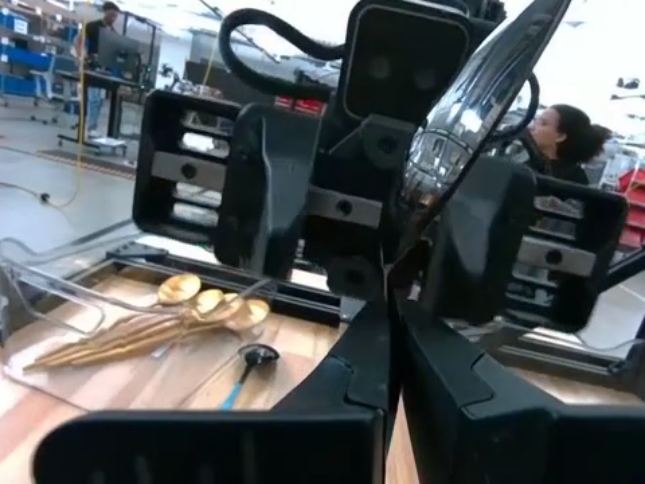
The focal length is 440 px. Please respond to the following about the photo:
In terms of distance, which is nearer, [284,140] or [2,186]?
[284,140]

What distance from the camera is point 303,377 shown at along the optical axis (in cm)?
45.3

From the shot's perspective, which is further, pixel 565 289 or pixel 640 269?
pixel 640 269

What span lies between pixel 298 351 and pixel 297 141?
38.5 centimetres

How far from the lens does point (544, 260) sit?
6.36 inches

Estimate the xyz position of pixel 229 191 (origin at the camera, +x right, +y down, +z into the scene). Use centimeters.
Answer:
(-3.3, -1.8, 15.9)

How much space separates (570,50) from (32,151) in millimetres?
5812

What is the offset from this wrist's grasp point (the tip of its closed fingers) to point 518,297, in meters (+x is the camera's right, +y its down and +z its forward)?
(0.062, 0.003, 0.063)

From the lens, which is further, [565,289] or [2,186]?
[2,186]

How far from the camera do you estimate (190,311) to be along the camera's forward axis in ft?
1.634

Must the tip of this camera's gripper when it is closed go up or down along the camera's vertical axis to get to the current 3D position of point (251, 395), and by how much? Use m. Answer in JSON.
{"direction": "down", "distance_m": 0.123}

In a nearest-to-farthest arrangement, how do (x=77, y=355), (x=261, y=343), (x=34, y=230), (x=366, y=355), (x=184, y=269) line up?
(x=366, y=355) → (x=77, y=355) → (x=261, y=343) → (x=184, y=269) → (x=34, y=230)

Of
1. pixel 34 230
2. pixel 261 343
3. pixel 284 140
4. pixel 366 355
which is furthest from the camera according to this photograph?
pixel 34 230

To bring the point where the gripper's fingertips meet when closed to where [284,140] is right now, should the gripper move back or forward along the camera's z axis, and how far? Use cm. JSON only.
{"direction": "forward", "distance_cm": 4.5}

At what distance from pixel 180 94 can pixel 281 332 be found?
40.8 cm

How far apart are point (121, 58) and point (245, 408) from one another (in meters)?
5.403

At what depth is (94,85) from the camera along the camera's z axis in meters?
4.941

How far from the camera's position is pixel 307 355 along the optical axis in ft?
1.629

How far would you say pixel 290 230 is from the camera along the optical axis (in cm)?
10.8

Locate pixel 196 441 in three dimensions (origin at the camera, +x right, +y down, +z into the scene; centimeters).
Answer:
(-1.0, 1.6, 3.6)

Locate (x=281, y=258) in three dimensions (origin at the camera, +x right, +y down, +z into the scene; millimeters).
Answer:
(-9, 4, 101)

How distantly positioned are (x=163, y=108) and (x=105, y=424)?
14.9cm

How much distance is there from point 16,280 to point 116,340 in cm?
11.1

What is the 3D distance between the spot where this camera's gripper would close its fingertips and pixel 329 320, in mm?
480

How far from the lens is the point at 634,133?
15.027 ft

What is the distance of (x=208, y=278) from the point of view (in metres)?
0.591

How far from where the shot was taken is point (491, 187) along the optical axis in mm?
140
